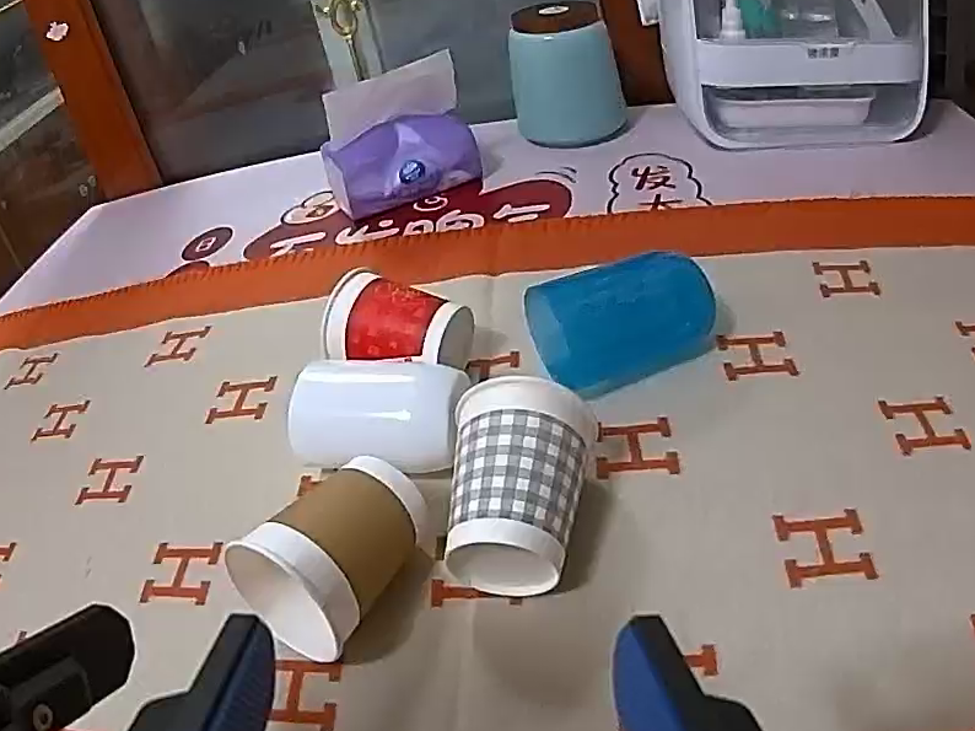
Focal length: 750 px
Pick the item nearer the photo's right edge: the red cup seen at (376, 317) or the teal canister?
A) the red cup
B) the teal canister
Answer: B) the teal canister
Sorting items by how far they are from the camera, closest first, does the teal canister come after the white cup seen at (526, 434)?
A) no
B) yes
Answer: B) yes
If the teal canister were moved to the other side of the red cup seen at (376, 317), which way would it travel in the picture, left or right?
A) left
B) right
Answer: A) left
